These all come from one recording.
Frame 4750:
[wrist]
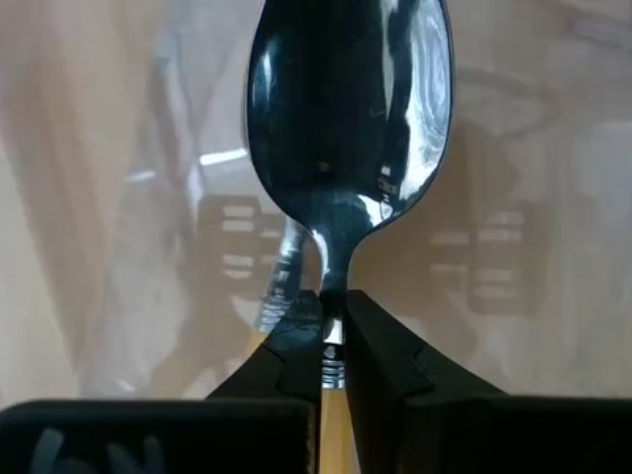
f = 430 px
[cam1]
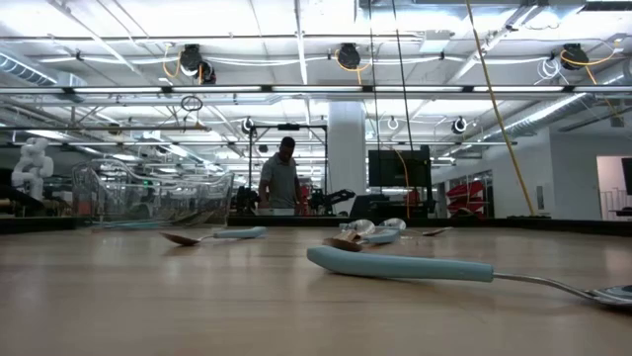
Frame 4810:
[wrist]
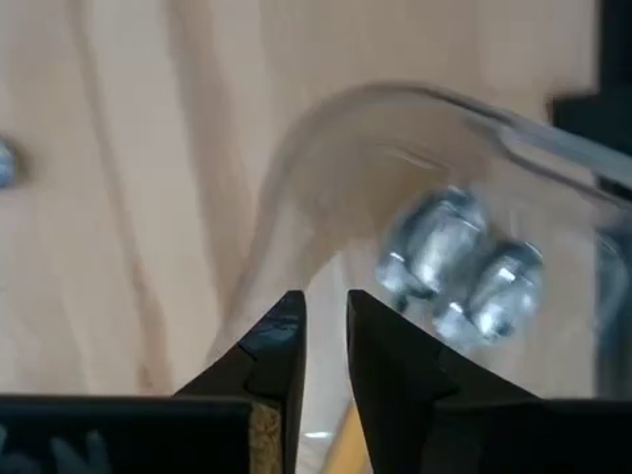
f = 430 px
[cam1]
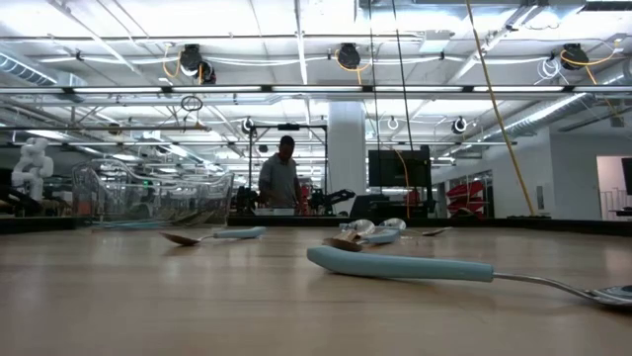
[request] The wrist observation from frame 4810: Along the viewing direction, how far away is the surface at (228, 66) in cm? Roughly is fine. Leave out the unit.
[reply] 20
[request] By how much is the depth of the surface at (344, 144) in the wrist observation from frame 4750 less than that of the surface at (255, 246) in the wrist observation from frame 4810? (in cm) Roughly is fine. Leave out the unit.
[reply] 12
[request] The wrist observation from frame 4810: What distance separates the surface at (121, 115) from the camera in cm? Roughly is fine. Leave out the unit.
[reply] 21
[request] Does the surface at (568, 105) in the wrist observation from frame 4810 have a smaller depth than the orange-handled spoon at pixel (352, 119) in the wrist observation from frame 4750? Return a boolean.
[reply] False
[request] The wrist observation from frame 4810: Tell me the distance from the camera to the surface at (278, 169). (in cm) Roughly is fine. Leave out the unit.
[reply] 21
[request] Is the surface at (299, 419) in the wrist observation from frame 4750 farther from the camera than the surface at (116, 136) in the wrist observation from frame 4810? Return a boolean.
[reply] False
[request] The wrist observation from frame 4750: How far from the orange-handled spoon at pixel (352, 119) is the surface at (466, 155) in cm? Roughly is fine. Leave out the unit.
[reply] 4
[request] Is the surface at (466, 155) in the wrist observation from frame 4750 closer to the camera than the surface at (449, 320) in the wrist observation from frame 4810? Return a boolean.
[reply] True
